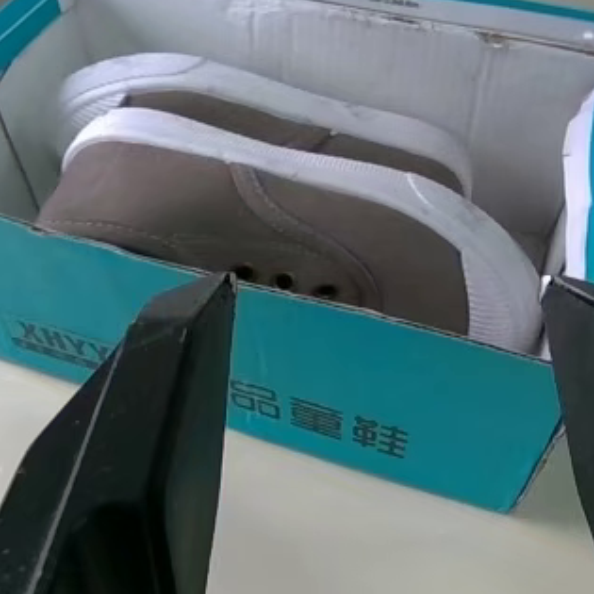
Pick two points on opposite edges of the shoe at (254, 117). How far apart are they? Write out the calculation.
Actual size ≈ 12.9 cm
Endpoints: (60, 99), (450, 137)
Size in pixels = √((450 − 60)² + (137 − 99)²) = 392 px
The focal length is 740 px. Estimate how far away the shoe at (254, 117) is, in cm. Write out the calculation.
Depth = focal length × actual size / size in pixels = 740 × 12.9 / 392 = 24.4 cm
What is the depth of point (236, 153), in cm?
20.3
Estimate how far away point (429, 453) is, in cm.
20.3
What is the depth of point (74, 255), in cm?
18.1
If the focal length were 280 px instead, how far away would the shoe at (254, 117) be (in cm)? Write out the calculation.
Depth = focal length × actual size / size in pixels = 280 × 12.9 / 392 = 9.2 cm
